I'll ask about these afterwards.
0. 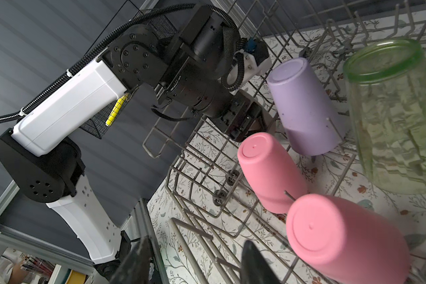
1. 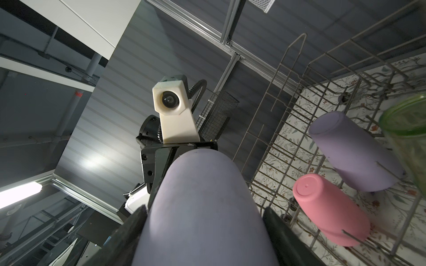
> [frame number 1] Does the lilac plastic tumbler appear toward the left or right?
right
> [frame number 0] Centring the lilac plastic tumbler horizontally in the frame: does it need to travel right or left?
left
